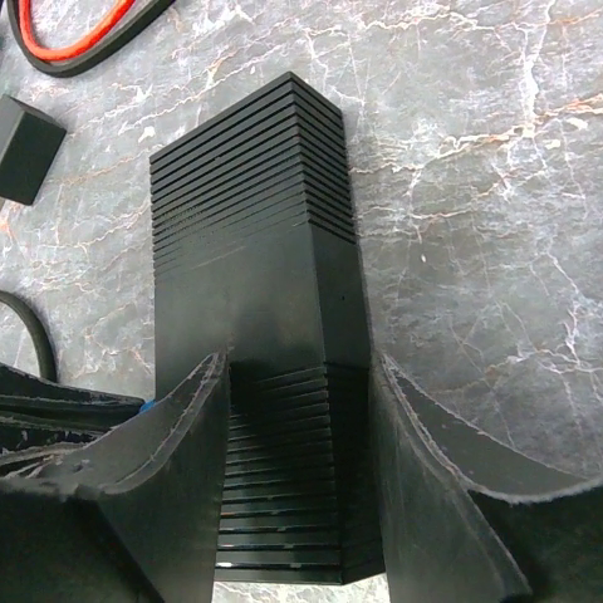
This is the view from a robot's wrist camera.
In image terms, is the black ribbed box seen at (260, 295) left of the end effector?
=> Yes
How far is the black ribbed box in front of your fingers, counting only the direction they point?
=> About 1.8 cm
